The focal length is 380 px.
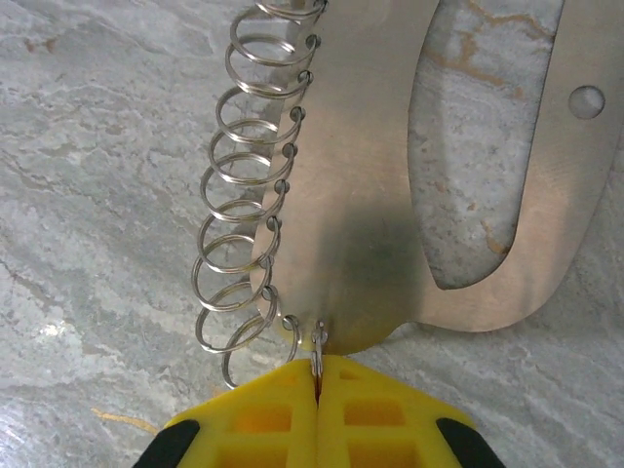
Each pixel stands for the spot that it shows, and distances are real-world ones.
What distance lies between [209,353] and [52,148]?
8.3cm

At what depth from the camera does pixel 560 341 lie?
0.307ft

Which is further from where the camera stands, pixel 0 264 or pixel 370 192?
pixel 0 264

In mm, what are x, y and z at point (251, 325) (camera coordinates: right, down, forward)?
(-18, 26, 108)

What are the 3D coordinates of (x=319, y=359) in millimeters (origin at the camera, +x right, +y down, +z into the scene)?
(1, 29, 89)

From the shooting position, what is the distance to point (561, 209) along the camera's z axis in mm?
94

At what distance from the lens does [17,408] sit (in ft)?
0.40

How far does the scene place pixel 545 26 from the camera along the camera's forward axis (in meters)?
0.10

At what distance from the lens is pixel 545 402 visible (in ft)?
0.31

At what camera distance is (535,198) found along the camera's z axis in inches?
3.73

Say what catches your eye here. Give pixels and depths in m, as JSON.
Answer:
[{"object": "flat silvery plate", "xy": [361, 195], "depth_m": 0.102}]

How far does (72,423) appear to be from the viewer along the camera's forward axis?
0.12 meters

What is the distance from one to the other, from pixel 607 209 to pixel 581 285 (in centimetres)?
2.0

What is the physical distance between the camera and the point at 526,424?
0.311ft

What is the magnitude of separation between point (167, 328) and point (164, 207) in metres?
0.04

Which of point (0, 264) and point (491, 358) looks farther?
point (0, 264)

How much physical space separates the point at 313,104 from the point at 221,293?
6.0 centimetres
